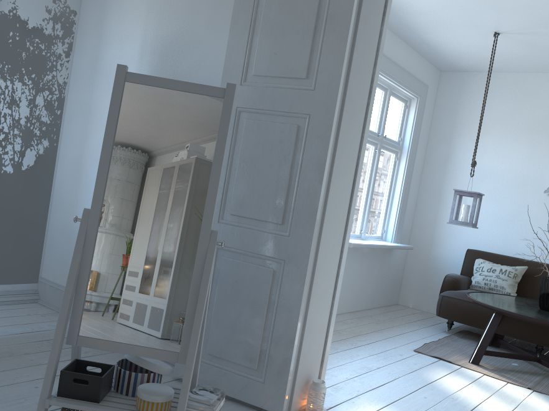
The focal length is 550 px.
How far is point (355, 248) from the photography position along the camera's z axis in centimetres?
551

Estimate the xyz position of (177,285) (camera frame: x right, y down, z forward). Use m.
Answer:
(-0.39, 0.32, 2.20)

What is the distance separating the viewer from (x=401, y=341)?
15.5 ft

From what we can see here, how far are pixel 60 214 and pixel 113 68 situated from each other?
1116mm

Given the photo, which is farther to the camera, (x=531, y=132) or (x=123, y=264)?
(x=531, y=132)

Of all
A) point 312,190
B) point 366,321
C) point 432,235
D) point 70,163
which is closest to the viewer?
point 312,190

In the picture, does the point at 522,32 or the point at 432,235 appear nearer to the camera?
the point at 522,32

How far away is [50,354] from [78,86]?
2.42 m

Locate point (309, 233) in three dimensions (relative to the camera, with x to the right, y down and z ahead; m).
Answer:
(0.17, 0.13, 2.64)

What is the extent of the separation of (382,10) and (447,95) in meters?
3.90

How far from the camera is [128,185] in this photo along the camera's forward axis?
7.31ft

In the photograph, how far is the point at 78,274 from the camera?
2.19 metres

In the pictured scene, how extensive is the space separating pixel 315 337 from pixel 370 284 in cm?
322

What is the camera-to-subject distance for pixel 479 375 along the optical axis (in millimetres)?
4065

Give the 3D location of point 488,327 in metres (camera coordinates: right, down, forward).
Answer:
(1.71, 0.98, 4.37)

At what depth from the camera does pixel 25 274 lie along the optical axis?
3416 mm

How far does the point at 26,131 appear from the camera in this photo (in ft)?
10.8

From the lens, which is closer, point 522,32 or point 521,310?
point 521,310

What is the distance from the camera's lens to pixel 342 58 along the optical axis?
2617 millimetres

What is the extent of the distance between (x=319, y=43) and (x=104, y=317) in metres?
1.59

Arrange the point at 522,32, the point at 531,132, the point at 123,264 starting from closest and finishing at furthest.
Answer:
the point at 123,264, the point at 522,32, the point at 531,132

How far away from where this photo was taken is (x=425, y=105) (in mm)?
6357

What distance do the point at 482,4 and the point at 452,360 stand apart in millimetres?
2815
